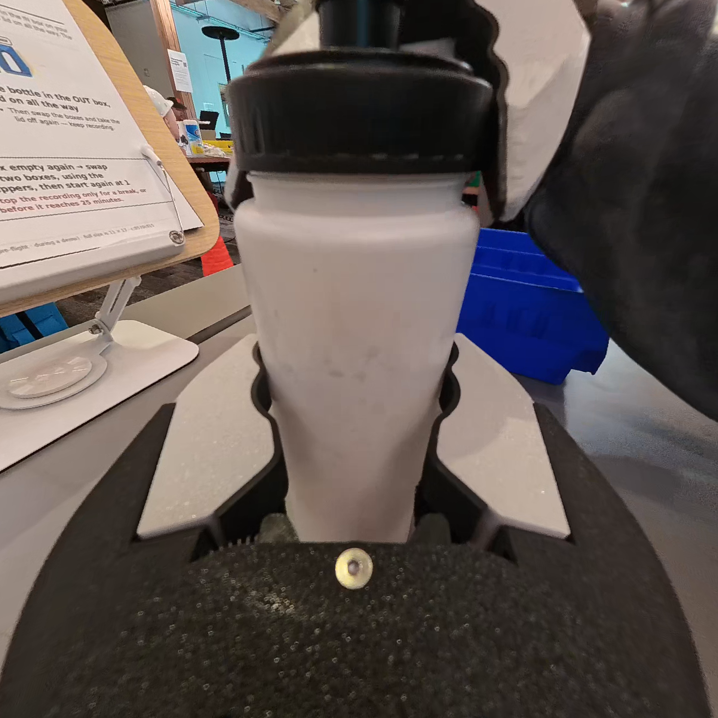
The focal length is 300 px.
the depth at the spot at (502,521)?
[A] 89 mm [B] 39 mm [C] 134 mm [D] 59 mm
[D] 59 mm
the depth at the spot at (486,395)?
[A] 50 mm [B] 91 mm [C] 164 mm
[B] 91 mm
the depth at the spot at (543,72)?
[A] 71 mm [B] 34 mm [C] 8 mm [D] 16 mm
[A] 71 mm
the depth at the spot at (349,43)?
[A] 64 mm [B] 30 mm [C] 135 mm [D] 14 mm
[A] 64 mm
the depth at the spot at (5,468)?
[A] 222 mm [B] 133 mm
[A] 222 mm
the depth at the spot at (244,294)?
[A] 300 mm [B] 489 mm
[B] 489 mm
